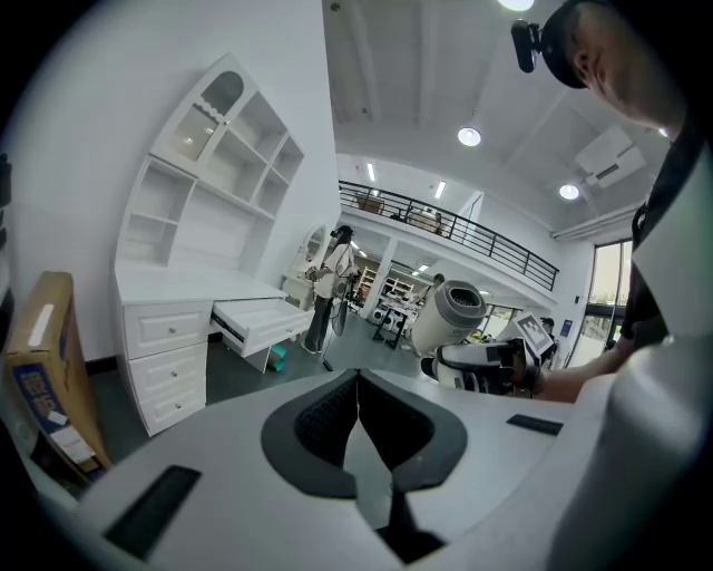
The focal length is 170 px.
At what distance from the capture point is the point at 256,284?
1.14m

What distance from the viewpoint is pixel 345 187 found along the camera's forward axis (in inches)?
187.69

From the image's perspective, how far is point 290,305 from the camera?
119.3 cm

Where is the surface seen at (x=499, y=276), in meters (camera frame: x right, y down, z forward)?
(4.008, -0.298, 3.832)

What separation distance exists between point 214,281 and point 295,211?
4.175 ft

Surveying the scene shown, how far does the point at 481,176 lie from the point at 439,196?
1.74 metres

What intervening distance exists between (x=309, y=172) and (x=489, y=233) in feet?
16.69

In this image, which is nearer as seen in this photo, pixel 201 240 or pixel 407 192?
pixel 201 240

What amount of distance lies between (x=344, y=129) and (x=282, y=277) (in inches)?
214.50

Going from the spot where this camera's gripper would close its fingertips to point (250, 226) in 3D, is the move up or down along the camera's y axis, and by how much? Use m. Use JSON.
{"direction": "up", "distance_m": 0.576}

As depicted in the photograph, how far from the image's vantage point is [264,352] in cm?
126.3

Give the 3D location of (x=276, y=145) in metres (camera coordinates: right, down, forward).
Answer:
(-0.559, -1.010, 0.929)

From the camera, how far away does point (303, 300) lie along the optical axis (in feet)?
6.54

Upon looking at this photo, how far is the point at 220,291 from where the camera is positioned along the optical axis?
72.1 centimetres

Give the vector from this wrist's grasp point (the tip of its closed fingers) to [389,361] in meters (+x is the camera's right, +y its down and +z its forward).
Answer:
(0.537, 1.146, 2.417)

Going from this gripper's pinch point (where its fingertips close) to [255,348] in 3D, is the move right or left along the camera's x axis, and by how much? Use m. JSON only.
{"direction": "left", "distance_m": 0.449}

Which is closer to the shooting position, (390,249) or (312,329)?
(312,329)

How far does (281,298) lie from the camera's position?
1.20m

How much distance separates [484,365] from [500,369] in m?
0.03

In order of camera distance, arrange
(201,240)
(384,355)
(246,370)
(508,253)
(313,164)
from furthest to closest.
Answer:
(508,253) > (384,355) > (313,164) > (246,370) > (201,240)

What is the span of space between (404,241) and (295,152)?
146.50 inches

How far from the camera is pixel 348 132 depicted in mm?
4259

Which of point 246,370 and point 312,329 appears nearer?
point 246,370

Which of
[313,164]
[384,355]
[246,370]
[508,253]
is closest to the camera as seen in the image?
[246,370]

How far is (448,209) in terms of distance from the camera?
5523mm

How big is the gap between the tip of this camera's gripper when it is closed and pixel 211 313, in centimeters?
86.7

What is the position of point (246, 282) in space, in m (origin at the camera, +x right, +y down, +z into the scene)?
(-0.779, -0.029, 1.091)
